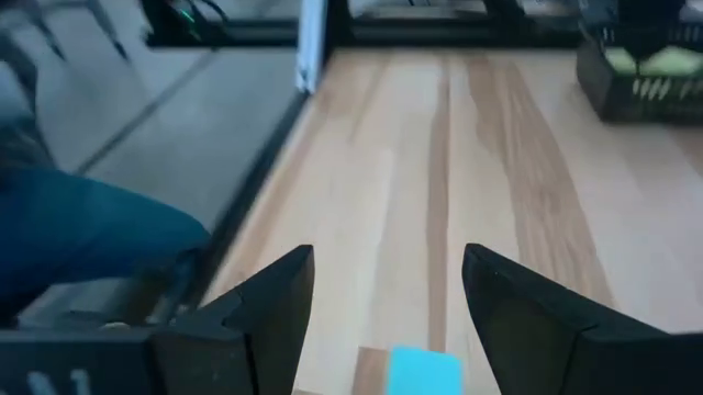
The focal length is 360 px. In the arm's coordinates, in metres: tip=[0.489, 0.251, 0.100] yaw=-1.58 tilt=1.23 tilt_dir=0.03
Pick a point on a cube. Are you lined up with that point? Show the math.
Cube: at (423, 371)
Spot straight below the gripper: (398, 351)
Offset right in the picture ≈ 0.009 m
Offset up in the picture ≈ -0.008 m
Picture right, in the arm's axes = (cos(yaw), sin(yaw)) = (cos(-1.58), sin(-1.58)) = (-0.009, -1.000)
Picture up, in the arm's axes = (-sin(yaw), cos(yaw)) = (1.000, -0.009)
Move = offset right × picture right + offset up × picture up = 0.009 × (-0.009, -1.000) + (-0.008) × (1.000, -0.009) = (-0.008, -0.009) m
Target = tip + move = (0.489, 0.251) + (-0.008, -0.009) = (0.481, 0.242) m
Distance to move = √((-0.008)² + (-0.009)²) = 0.012 m
Lined up (within 0.02 m)? 0.012 < 0.02, so yes
